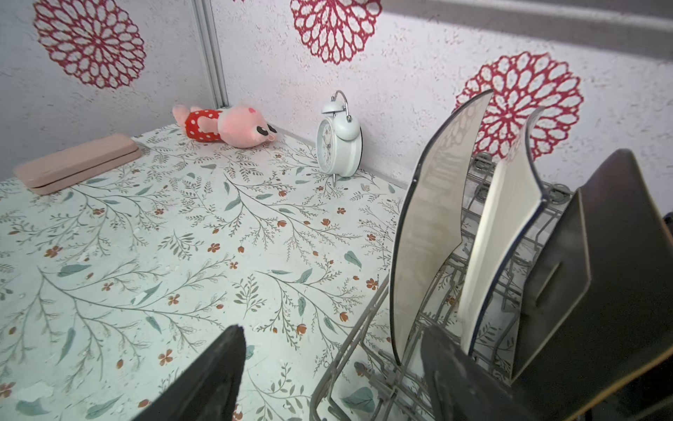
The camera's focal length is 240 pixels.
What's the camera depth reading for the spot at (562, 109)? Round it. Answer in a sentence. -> The spot at (562, 109) sits about 35 centimeters away.
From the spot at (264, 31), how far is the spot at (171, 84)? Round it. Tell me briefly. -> Best guess: 30 centimeters.
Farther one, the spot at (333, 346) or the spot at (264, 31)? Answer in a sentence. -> The spot at (264, 31) is deeper.
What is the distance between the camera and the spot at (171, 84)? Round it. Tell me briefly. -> 64 centimeters or so.
